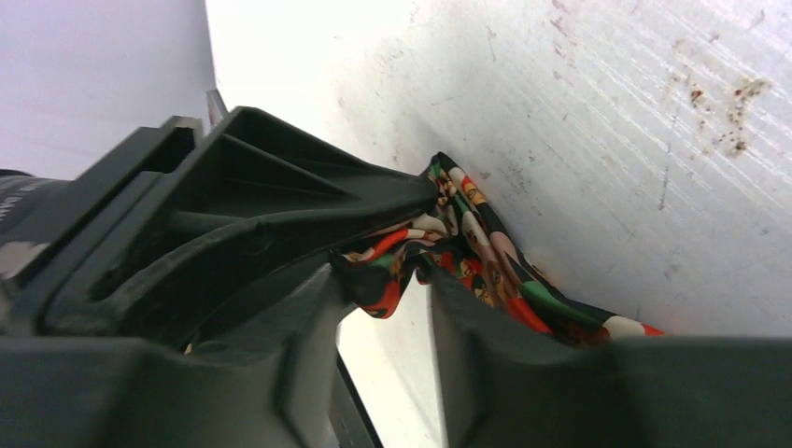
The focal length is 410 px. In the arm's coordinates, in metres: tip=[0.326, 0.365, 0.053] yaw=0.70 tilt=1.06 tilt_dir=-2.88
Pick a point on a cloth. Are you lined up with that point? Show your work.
Cloth: pixel (455, 238)
Where the gripper would land if it went straight down: (392, 270)
Offset right in the image ~ 0.004 m
Offset up in the image ~ 0.007 m
Image right, in the arm's axes = (cos(yaw), sin(yaw)) = (cos(0.70), sin(0.70)) = (0.765, 0.644)
Image up, in the arm's axes = (-sin(yaw), cos(yaw)) = (-0.644, 0.765)
Move = offset right * image right + offset up * image up = 0.004 * (0.765, 0.644) + 0.007 * (-0.644, 0.765) = (-0.001, 0.008) m
Target = tip + move = (0.326, 0.365) + (-0.001, 0.008) = (0.325, 0.373) m
Distance to move = sqrt((-0.001)**2 + 0.008**2) = 0.008 m
Lined up (within 0.02 m)? 0.008 < 0.02, so yes
